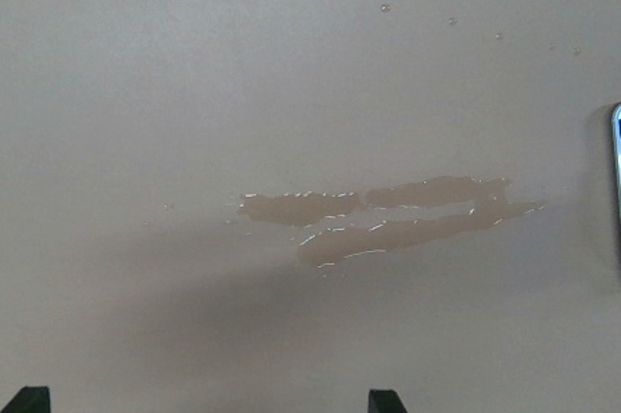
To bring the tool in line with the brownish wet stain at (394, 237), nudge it right.
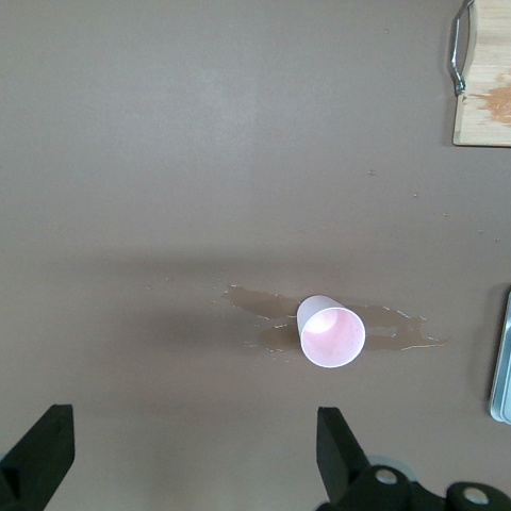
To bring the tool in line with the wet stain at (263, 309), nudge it right.
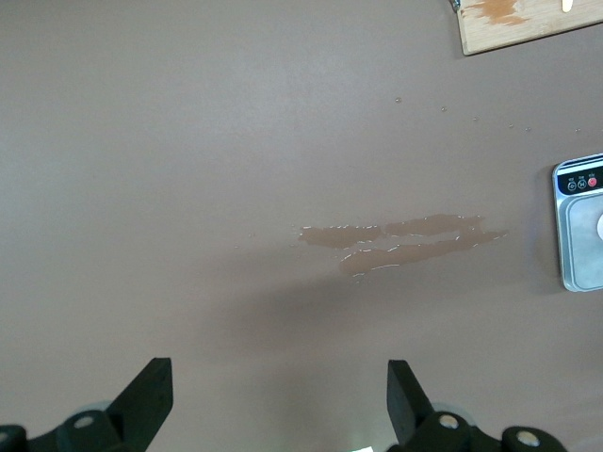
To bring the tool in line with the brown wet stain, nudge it right.
